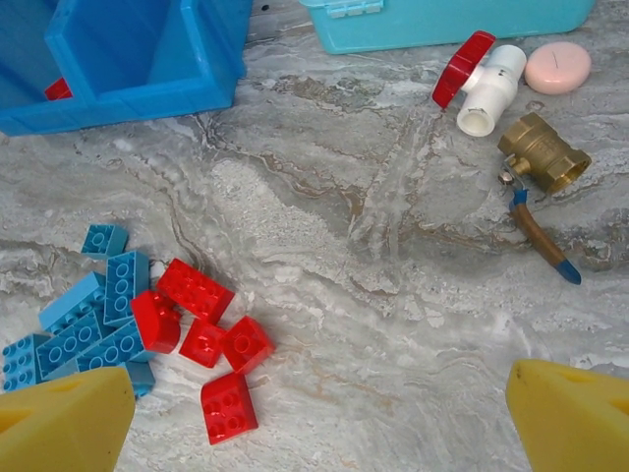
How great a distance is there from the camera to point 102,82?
41.0 centimetres

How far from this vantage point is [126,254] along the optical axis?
0.355 metres

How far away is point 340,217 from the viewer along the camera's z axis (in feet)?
1.114

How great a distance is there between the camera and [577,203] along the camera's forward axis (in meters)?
0.292

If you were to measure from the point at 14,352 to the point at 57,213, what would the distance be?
158 millimetres

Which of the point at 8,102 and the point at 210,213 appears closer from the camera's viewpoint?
the point at 210,213

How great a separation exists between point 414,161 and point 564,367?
0.909 feet

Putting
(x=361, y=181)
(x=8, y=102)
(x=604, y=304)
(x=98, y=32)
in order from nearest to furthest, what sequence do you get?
1. (x=604, y=304)
2. (x=361, y=181)
3. (x=98, y=32)
4. (x=8, y=102)

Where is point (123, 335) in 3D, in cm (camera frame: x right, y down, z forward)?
(-16.7, 8.6, 33.0)

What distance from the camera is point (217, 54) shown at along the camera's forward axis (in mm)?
376

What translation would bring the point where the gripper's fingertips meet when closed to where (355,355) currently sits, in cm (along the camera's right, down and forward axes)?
(2.9, 5.5, 19.8)

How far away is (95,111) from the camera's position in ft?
1.370

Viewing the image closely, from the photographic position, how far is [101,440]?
3.21 inches

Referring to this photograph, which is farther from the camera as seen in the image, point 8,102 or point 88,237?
point 8,102

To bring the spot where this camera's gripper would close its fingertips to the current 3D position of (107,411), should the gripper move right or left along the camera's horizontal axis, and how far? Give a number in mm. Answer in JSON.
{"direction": "left", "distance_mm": 47}

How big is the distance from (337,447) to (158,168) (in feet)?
1.077

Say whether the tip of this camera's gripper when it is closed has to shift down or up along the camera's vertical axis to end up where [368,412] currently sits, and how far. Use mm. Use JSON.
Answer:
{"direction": "down", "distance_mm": 91}

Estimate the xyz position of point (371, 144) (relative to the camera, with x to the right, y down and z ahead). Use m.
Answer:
(0.053, -0.087, 0.361)

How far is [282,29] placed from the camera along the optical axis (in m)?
0.454

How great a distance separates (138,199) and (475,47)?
0.354 metres

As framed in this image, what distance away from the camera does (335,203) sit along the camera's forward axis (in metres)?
0.347

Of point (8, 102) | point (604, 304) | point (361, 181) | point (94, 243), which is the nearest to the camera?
point (604, 304)

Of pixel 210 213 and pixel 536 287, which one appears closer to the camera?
pixel 536 287

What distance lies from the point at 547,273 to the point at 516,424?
22.3 cm

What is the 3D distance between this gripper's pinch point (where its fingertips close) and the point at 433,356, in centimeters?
20.9

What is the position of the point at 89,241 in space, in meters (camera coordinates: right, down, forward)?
(-0.224, 0.005, 0.378)

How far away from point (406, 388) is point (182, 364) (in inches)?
7.31
